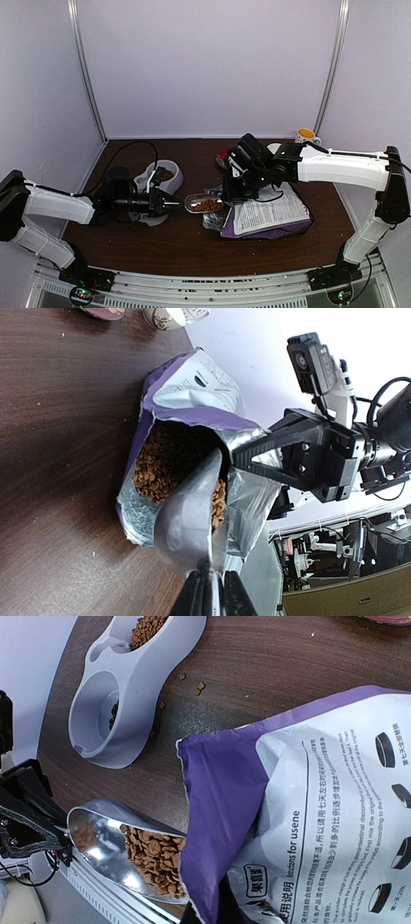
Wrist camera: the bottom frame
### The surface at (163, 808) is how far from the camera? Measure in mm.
278 millimetres

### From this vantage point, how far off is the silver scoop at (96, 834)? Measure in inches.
5.2 inches

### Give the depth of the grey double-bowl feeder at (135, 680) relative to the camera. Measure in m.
0.248 metres

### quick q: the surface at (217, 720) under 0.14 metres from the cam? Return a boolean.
False

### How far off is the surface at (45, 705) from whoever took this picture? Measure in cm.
45.2 centimetres

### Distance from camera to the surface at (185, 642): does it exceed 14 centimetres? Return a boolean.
True

